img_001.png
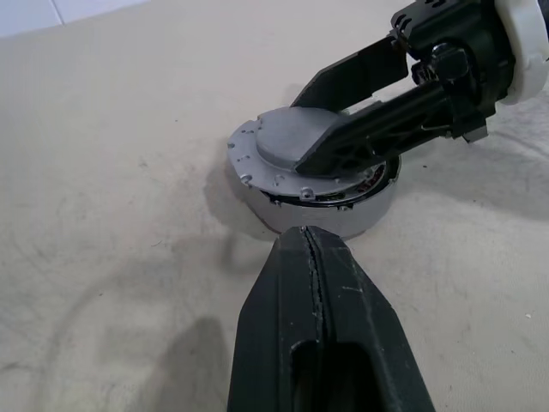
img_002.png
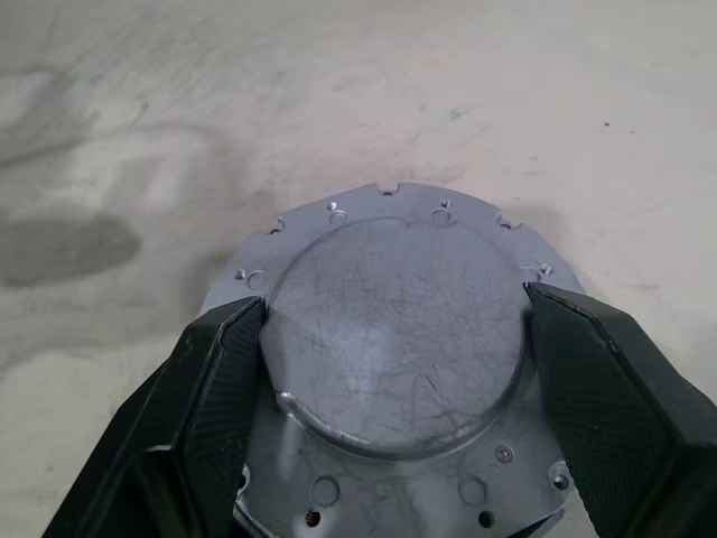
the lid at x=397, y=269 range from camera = 0.104 m
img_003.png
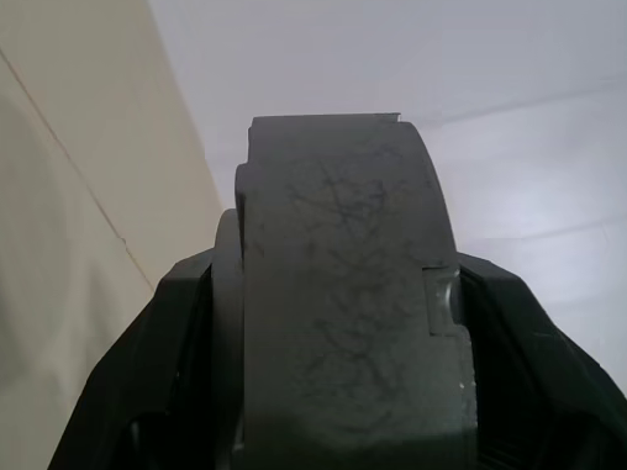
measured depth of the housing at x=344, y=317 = 0.067 m
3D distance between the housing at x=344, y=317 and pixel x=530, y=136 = 0.586 m
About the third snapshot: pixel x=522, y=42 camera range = 0.511 m
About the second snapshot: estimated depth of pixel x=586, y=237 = 0.135 m
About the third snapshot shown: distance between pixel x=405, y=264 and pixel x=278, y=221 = 0.019 m
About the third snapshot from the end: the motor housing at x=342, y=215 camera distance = 0.165 m
